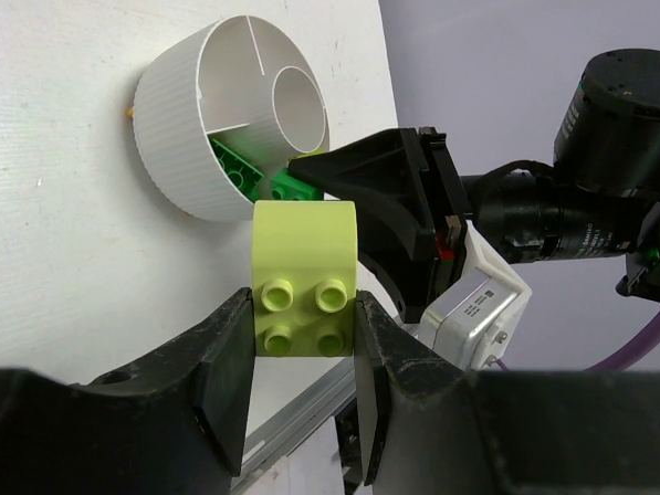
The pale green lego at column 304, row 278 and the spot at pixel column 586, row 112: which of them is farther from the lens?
The spot at pixel column 586, row 112
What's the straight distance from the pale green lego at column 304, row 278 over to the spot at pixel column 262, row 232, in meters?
0.019 meters
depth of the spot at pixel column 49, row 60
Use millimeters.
283 millimeters
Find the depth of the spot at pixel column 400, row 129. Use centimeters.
28.0 centimeters
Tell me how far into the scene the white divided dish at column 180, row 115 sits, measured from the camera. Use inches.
10.8 inches
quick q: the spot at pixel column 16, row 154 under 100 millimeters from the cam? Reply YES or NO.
NO
